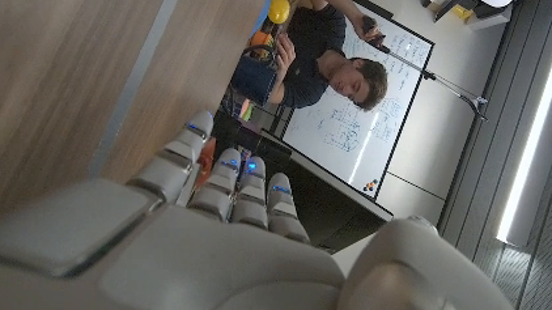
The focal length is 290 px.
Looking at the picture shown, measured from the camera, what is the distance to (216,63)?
406mm

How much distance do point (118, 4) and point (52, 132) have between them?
0.263 feet

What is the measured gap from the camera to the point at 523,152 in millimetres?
1535

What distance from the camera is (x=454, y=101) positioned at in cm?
226.5

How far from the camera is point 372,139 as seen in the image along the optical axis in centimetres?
202.3

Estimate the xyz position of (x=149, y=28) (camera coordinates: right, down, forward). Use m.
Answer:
(-0.093, -0.088, 0.231)

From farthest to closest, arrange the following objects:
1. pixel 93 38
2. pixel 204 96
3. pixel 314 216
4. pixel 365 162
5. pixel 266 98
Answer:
pixel 365 162, pixel 314 216, pixel 266 98, pixel 204 96, pixel 93 38

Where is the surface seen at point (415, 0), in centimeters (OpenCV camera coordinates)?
(113.3, -115.3, 222.6)

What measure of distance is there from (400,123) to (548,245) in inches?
41.96

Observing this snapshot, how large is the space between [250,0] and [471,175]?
2.264 meters

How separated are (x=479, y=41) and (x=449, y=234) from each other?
4.877 ft

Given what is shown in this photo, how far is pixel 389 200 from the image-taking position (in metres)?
2.267

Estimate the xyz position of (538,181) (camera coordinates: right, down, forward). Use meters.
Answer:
(1.492, 0.138, 1.478)

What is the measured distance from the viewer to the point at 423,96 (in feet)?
7.430

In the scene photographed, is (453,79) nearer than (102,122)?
No

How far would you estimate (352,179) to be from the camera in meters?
2.019

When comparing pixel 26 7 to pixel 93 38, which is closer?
pixel 26 7

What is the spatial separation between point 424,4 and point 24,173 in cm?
270.1

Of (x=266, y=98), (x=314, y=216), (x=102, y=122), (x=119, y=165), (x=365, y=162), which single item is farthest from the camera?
(x=365, y=162)

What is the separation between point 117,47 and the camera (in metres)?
0.205

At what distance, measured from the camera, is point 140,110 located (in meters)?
0.267

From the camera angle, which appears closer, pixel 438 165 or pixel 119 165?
pixel 119 165

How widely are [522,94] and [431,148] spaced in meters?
0.700
